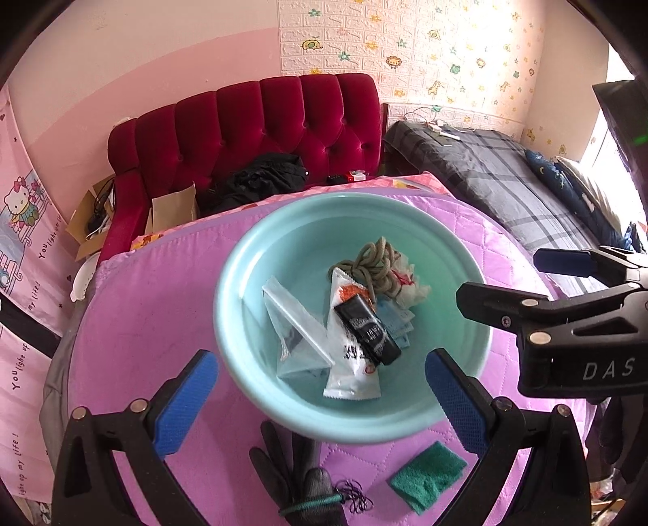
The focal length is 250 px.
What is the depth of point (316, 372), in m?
0.241
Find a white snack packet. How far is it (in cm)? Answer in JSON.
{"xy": [352, 364], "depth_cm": 22.2}
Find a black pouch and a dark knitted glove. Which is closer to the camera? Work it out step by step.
Black pouch: at (367, 328), depth: about 23.2 cm
Dark knitted glove: at (302, 474), depth: about 17.8 cm
Compare the depths: 17.8 < 23.2
Closer: dark knitted glove
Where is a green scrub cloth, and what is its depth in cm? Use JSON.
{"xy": [427, 476], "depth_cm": 18.6}
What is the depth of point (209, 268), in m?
0.345
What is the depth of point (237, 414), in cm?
23.6
